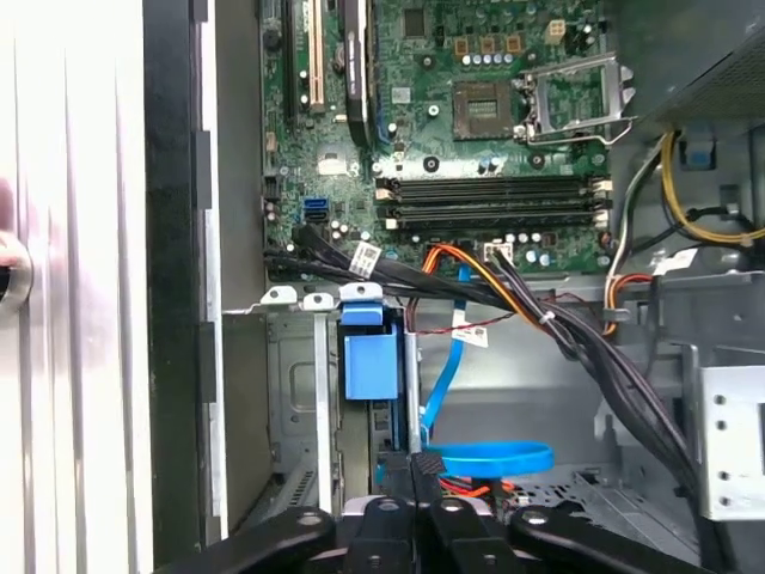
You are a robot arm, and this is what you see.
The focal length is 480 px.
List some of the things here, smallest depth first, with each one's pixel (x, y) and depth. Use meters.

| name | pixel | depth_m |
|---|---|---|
| perforated metal bracket | [733, 398] | 0.187 |
| blue plastic latch | [353, 313] | 0.192 |
| blue plastic latch | [371, 361] | 0.195 |
| perforated metal bracket | [353, 292] | 0.196 |
| perforated metal bracket | [277, 295] | 0.197 |
| perforated metal bracket | [316, 301] | 0.198 |
| blue flat cable | [434, 402] | 0.280 |
| yellow cable | [667, 152] | 0.317 |
| green motherboard | [392, 126] | 0.332 |

